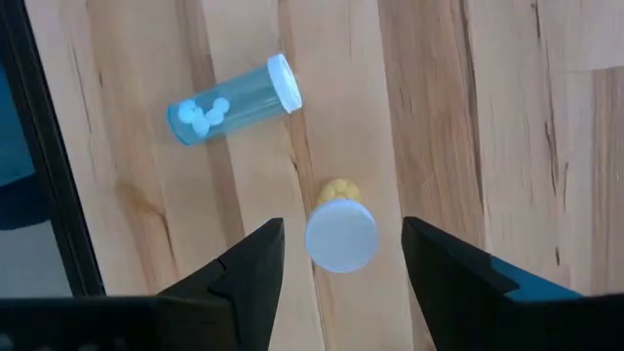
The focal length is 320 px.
On a mirror-reversed display of this view, which side of the blue bottle located at [234, 99] would the yellow bottle located at [340, 242] show up on, left or right?
a. right b. left
=> b
In a mirror-image copy of the picture, is the yellow bottle located at [340, 242] farther left than the blue bottle located at [234, 99]?
a. no b. yes
=> b
